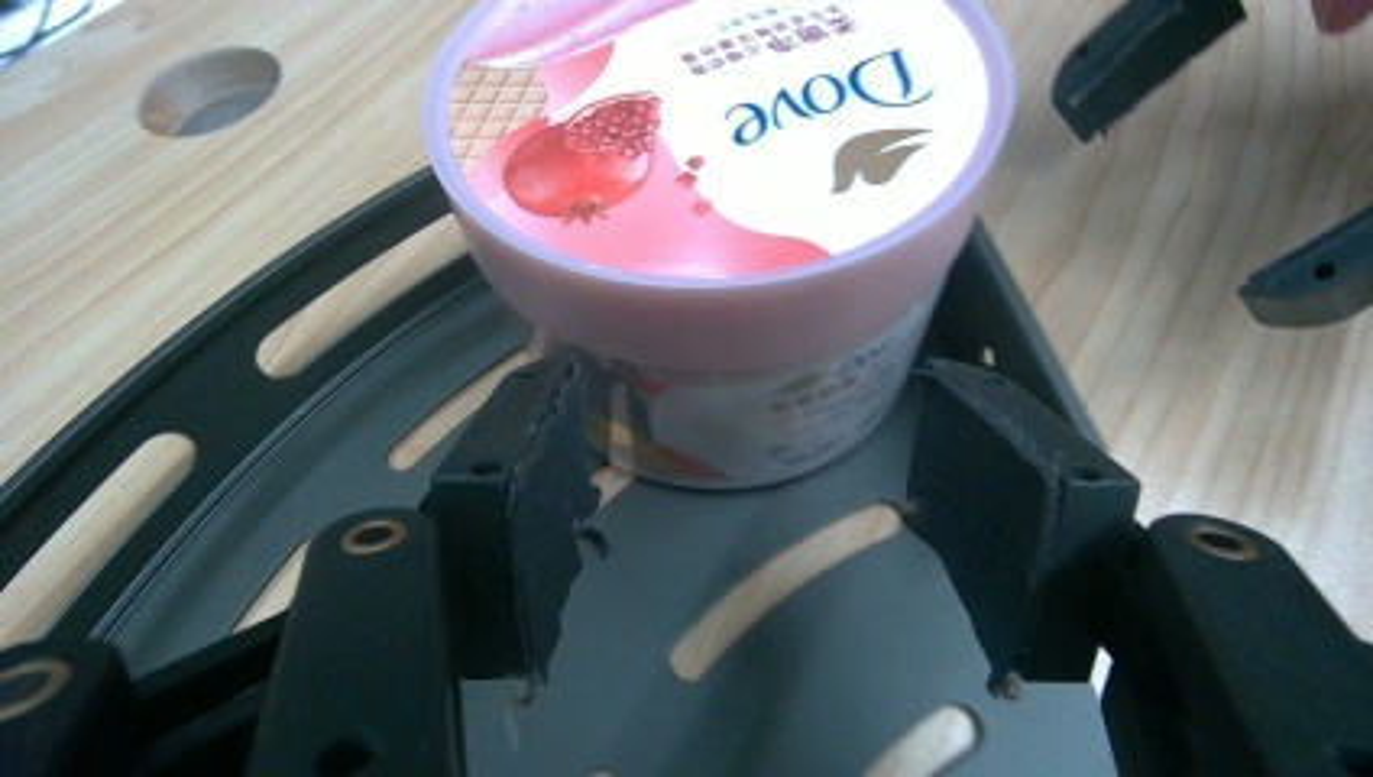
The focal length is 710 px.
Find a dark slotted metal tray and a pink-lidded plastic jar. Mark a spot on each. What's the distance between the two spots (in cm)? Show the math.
Dark slotted metal tray: at (859, 655), depth ≈ 13.5 cm
Pink-lidded plastic jar: at (714, 160), depth ≈ 10.6 cm
Gap in the image plane ≈ 9.1 cm
Depth gap = 13.5 - 10.6 = 2.9 cm
Distance = √(gap in the image plane² + depth gap²) = √(9.1² + 2.9²) = 9.6 cm
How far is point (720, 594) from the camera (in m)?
0.143
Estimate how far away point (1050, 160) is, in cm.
20.1
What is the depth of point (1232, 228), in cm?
18.4
